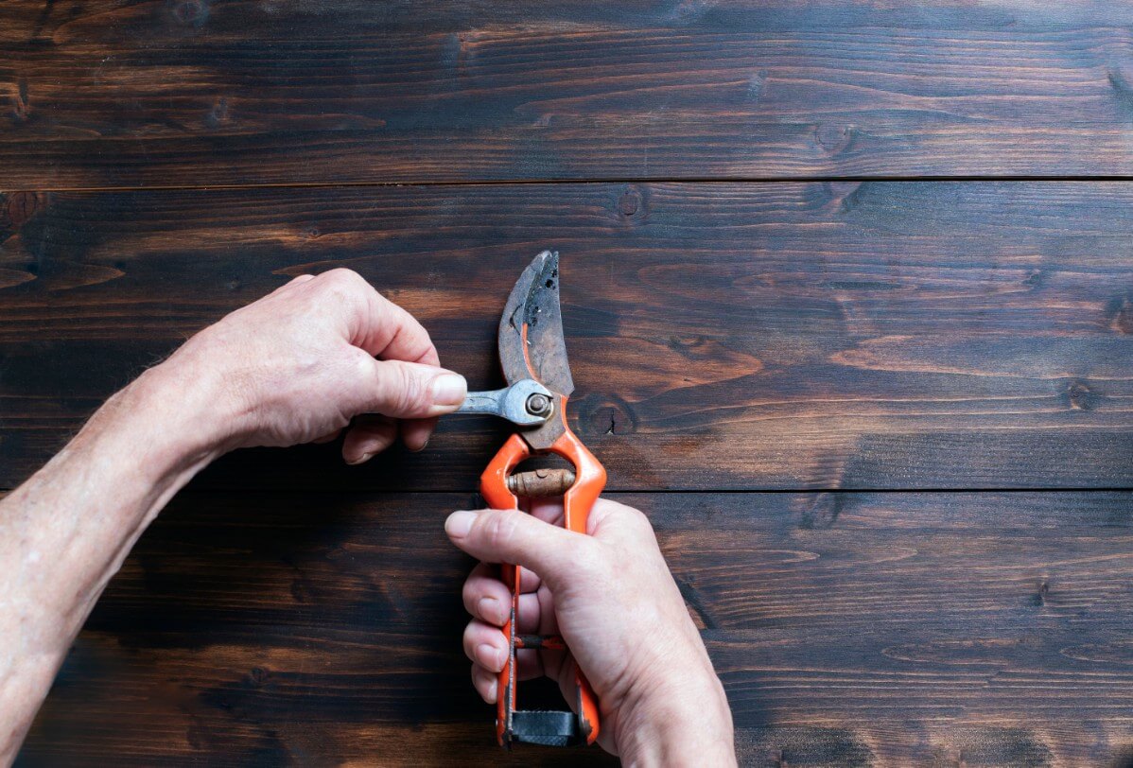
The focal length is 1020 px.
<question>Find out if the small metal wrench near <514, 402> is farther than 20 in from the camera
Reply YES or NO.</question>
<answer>NO.</answer>
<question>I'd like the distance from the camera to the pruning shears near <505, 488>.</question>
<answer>42.9 cm.</answer>
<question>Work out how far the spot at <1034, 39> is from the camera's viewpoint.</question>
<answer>48.8 cm.</answer>
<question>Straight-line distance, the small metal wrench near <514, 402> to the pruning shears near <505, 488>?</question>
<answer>3.7 cm.</answer>
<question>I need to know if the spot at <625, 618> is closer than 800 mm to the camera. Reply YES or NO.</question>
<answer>YES.</answer>
